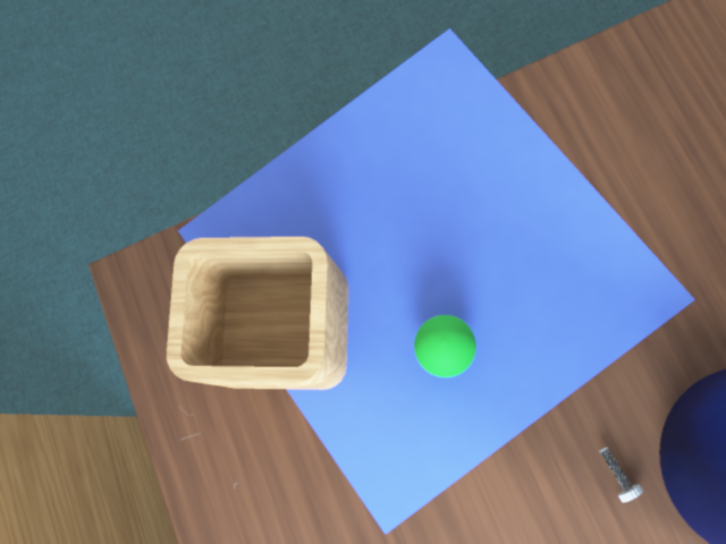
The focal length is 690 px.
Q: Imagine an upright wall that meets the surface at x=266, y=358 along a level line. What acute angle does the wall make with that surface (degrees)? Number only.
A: 90
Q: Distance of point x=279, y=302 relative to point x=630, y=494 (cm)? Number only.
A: 25.3
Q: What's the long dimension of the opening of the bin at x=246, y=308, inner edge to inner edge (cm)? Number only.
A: 7.7
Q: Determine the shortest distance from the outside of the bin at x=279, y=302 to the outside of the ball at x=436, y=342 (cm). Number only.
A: 4.7
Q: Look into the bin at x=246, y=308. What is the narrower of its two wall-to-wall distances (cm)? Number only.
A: 6.8
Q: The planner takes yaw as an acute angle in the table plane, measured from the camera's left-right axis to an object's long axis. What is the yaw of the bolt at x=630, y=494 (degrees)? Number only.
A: 61
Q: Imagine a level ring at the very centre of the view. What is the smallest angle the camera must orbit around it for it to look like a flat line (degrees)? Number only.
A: 75
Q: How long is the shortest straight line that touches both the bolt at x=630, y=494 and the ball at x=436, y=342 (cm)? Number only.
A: 9.5
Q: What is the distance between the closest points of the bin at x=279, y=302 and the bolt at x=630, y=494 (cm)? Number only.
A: 16.9
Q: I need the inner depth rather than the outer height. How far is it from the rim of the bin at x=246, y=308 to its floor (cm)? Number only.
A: 7.1
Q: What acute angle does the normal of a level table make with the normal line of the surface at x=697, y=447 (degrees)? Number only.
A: 88
